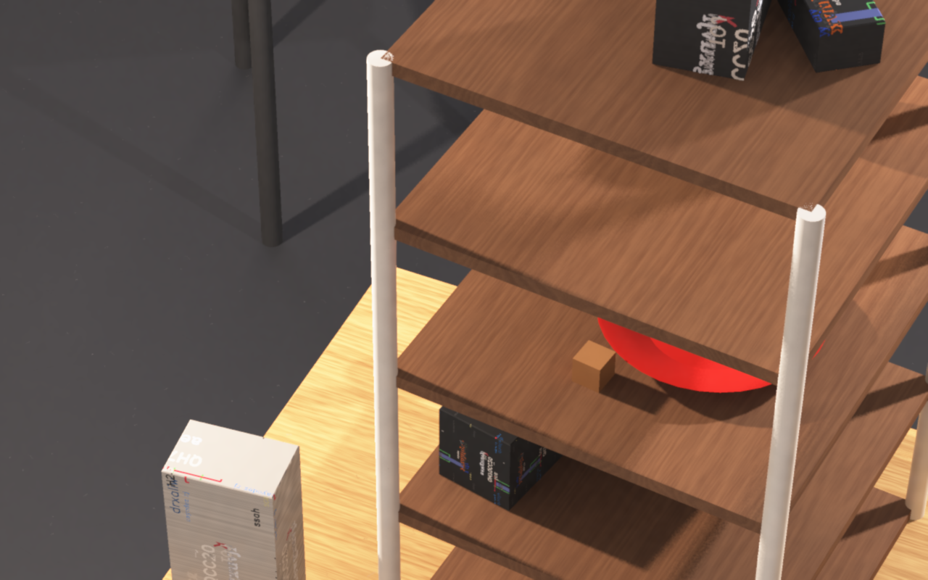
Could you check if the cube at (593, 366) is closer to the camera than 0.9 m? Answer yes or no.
No.
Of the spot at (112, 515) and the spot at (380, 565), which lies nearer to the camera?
spot at (380, 565)
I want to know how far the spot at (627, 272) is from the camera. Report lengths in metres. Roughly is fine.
1.9
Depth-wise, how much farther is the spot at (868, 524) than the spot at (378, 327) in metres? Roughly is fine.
0.3
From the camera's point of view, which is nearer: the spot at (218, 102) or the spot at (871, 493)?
spot at (871, 493)
